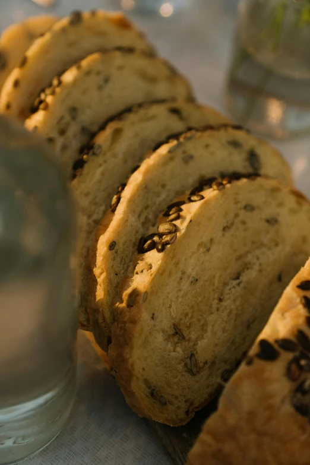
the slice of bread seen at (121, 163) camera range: 0.342 meters.
